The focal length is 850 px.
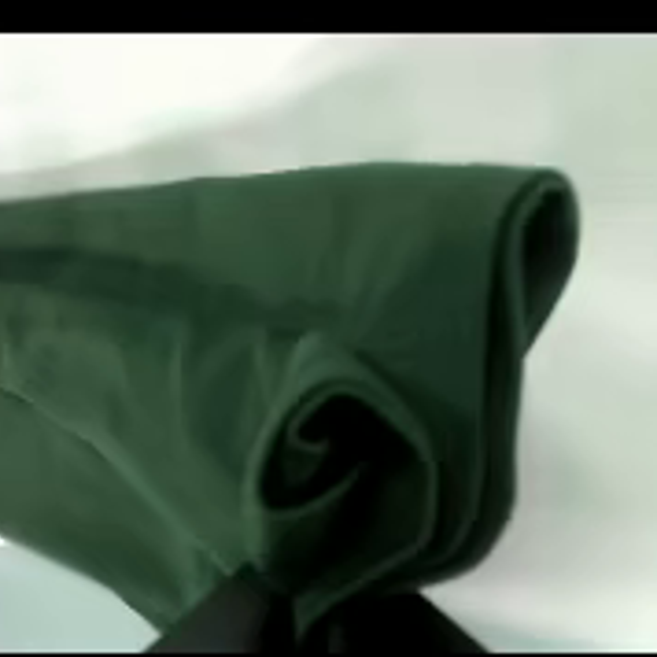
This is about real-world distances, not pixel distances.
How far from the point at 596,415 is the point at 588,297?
3.1cm

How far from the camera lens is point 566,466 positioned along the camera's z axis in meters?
0.23

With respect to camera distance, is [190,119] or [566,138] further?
[190,119]

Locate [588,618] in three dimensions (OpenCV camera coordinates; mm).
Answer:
(72, 81, 233)

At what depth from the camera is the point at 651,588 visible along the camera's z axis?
0.719 ft

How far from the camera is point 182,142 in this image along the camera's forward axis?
28.5cm

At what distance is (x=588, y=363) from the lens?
215mm

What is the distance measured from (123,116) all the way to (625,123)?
177 millimetres

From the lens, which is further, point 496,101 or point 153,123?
point 153,123

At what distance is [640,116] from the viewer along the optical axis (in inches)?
7.52

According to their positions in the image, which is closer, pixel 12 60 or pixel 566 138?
pixel 566 138

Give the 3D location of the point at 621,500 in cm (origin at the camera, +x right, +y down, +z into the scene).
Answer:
(7.6, 4.4, 21.8)

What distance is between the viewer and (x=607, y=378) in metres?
0.21

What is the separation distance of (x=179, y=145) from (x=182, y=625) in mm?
188

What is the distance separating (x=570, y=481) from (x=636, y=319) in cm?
4.9

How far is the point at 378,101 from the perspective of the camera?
0.23m

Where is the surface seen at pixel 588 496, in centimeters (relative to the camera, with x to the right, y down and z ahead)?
(6.9, 4.5, 22.4)

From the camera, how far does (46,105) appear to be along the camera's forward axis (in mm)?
327

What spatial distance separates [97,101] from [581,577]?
0.23 m

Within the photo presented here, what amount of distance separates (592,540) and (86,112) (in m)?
0.23

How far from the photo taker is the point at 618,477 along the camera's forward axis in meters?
0.22
